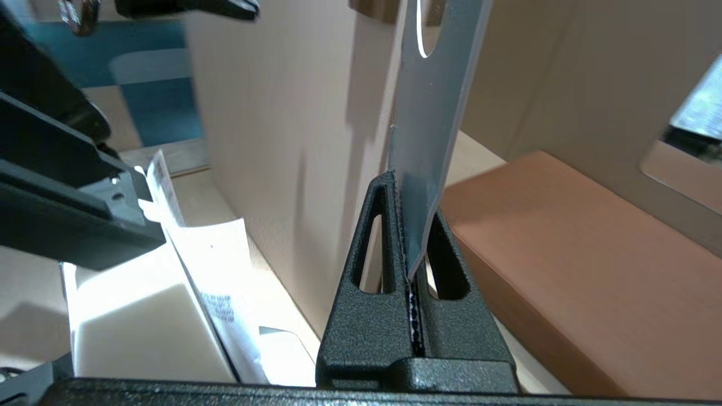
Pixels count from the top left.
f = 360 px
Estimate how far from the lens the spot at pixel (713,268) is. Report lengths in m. Somewhere near 0.621 m.
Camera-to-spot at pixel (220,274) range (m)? That's 0.279 m.
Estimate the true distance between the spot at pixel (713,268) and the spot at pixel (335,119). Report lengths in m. About 0.711 m, straight-line.
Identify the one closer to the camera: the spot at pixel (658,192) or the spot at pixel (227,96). The spot at pixel (658,192) is closest.
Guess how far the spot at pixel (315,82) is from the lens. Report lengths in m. The spot at pixel (315,82) sits about 0.605 m away.
